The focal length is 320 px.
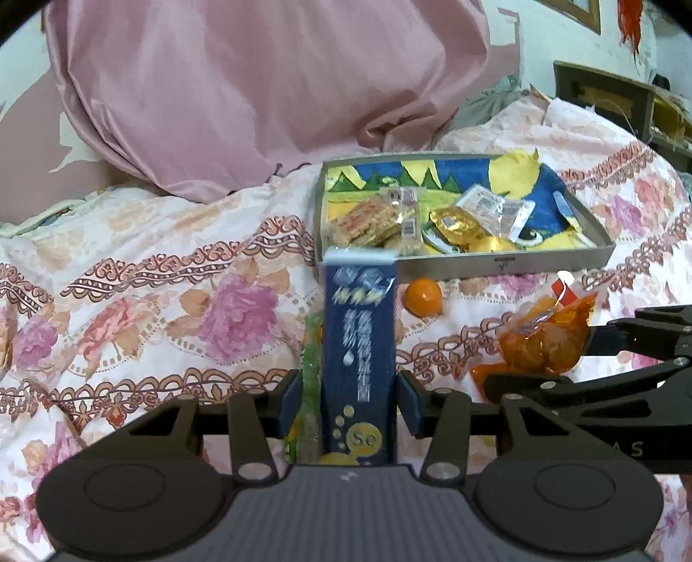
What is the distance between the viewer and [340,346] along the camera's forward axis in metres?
0.141

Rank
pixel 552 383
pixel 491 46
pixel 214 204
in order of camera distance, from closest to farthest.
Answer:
pixel 552 383 → pixel 214 204 → pixel 491 46

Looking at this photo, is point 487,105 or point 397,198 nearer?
point 397,198

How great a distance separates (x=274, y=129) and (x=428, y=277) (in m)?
0.495

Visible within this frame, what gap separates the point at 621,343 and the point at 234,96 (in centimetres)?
69.9

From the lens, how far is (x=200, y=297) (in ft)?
0.923

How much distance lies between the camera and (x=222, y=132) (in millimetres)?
546

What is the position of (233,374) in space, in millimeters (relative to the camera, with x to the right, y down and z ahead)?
(-88, 57, 228)

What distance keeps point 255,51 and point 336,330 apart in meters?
0.601

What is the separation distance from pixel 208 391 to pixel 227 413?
156mm

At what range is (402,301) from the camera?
11.49 inches

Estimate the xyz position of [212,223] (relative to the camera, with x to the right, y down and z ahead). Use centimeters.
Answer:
(-17.8, -9.9, 38.1)

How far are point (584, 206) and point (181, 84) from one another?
2.320 feet

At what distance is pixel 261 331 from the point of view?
0.834 ft

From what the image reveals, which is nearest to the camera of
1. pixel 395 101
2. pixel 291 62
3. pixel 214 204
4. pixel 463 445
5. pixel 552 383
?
pixel 463 445

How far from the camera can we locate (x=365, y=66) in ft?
1.636

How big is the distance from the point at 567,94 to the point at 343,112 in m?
0.834

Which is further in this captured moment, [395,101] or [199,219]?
[395,101]

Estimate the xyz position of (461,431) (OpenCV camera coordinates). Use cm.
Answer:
(2.8, 3.3, 7.3)

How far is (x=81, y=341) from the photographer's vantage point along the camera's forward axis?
0.810 ft

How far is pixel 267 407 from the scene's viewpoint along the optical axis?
0.101m

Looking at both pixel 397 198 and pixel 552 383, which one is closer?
pixel 552 383

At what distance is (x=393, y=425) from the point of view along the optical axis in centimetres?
13.3
